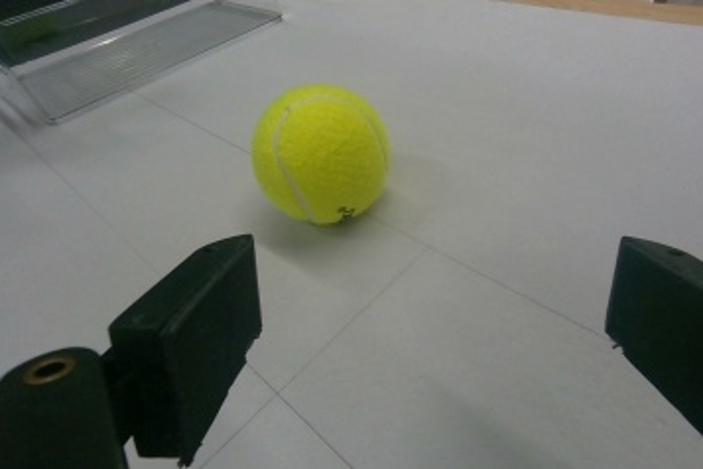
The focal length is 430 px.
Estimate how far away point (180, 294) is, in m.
0.07
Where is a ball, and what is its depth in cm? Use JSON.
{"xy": [321, 150], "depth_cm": 18.2}
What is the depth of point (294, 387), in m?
0.17
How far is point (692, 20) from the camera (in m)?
0.39
